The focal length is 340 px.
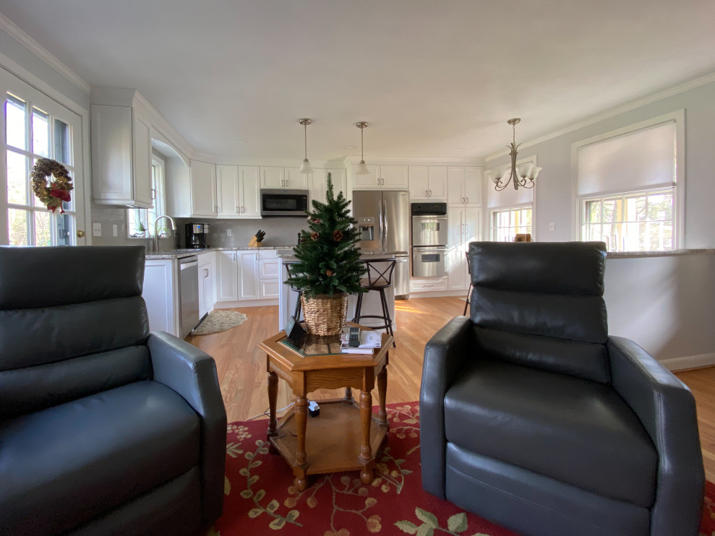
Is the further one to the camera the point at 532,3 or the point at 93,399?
the point at 532,3

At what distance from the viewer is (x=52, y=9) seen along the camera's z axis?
191 centimetres

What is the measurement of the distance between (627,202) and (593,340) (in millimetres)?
2831

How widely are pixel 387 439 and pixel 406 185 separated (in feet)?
14.7

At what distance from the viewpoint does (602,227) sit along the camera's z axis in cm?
375

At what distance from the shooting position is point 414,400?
7.14 ft

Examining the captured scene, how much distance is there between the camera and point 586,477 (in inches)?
39.9

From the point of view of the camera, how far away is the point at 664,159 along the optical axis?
3.08 meters

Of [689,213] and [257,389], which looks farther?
[689,213]

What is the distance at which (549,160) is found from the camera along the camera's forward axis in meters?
4.37

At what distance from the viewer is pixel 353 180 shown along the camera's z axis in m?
5.40

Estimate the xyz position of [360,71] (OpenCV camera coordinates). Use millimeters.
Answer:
(23, -1557, 2664)

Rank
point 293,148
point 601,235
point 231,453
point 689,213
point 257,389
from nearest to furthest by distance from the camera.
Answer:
point 231,453
point 257,389
point 689,213
point 601,235
point 293,148

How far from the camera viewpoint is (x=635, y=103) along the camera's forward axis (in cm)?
330

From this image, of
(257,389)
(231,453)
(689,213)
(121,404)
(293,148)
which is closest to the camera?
(121,404)

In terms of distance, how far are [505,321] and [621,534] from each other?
2.81ft

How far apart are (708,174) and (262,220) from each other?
5.41 metres

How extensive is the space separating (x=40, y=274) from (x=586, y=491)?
2.10 metres

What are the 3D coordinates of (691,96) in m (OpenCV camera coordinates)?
(2.87, -1.47, 2.89)

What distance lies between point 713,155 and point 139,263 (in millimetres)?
4193

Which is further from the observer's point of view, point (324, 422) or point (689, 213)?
point (689, 213)

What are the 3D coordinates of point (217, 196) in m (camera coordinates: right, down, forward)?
(-2.18, -1.12, 5.22)

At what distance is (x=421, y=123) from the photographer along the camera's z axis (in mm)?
3862
